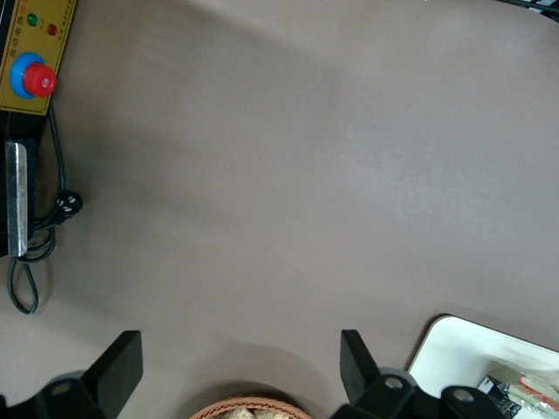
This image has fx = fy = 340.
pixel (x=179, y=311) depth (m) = 0.553
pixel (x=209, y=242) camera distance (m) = 0.532
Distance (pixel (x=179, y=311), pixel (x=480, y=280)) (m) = 0.480
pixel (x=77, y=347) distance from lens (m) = 0.578
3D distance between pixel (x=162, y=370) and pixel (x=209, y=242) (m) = 0.243
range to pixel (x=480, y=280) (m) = 0.523
